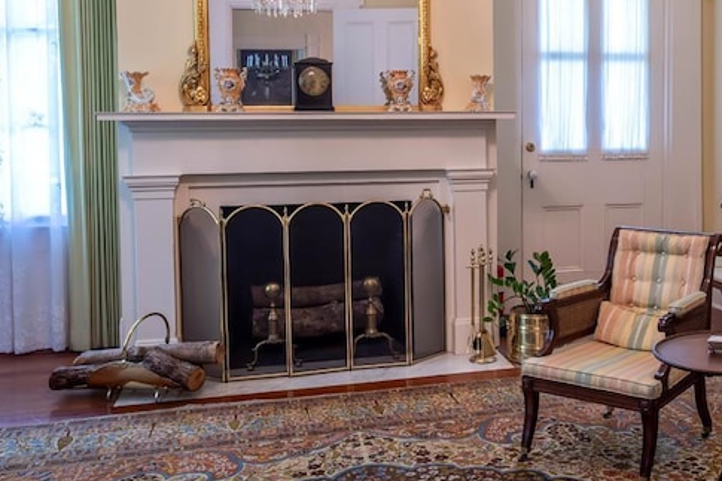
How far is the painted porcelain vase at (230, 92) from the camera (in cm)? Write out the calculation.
Opposite edges: (230, 67), (230, 111)
Actual span ≈ 22.8 cm
Apparent span = 111 − 67 = 44 px
Focal length ≈ 750 px
Distance = focal length × actual span / apparent span = 750 × 22.8 / 44 = 388.6 cm
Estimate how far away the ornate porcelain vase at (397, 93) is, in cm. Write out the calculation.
Opposite edges: (397, 69), (397, 111)
Actual span ≈ 22.9 cm
Apparent span = 111 − 69 = 42 px
Distance = focal length × actual span / apparent span = 750 × 22.9 / 42 = 408.9 cm
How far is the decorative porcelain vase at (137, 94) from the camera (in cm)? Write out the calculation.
Opposite edges: (139, 71), (139, 112)
Actual span ≈ 20.7 cm
Apparent span = 112 − 71 = 41 px
Distance = focal length × actual span / apparent span = 750 × 20.7 / 41 = 378.7 cm
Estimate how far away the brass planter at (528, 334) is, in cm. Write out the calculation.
Opposite edges: (520, 306), (520, 362)
Actual span ≈ 32.0 cm
Apparent span = 362 − 306 = 56 px
Distance = focal length × actual span / apparent span = 750 × 32.0 / 56 = 428.6 cm
